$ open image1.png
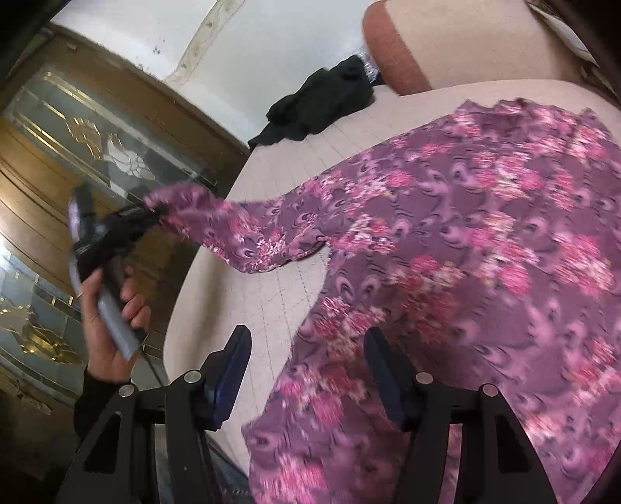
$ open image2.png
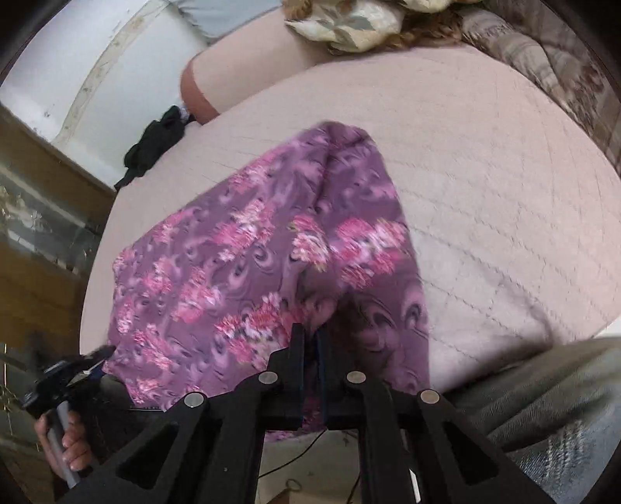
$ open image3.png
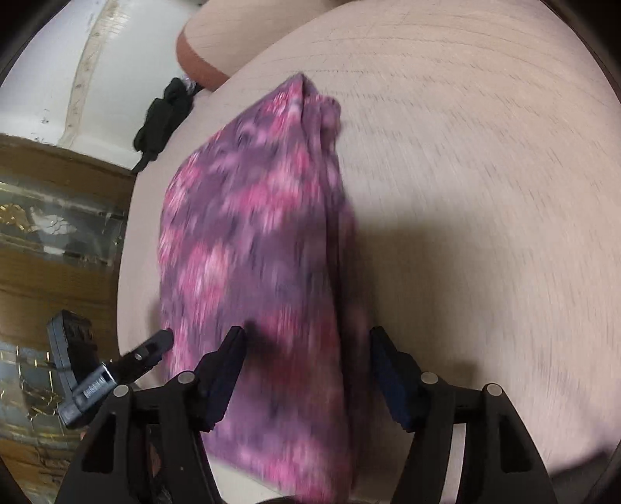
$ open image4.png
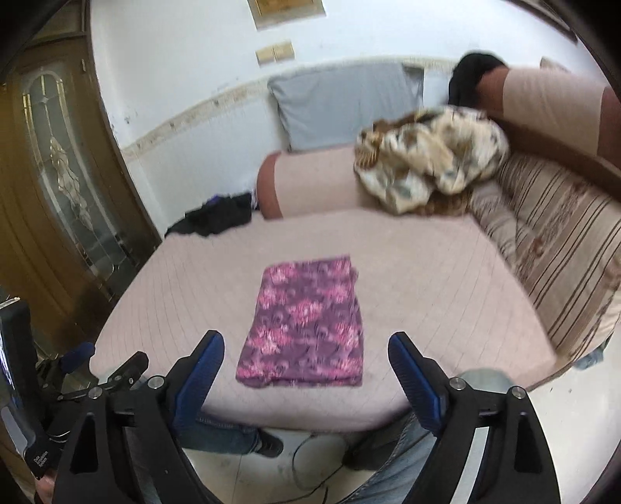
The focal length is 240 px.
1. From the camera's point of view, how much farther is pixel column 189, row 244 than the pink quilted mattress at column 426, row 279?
39.4 cm behind.
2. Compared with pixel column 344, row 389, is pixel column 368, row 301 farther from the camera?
yes
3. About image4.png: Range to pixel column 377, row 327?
Roughly 43.4 cm from the viewpoint.
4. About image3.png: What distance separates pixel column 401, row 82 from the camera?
13.0 cm.
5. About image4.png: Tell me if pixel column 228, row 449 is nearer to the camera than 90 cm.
yes
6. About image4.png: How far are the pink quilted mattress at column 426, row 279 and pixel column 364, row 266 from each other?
Close to 16.1 cm.
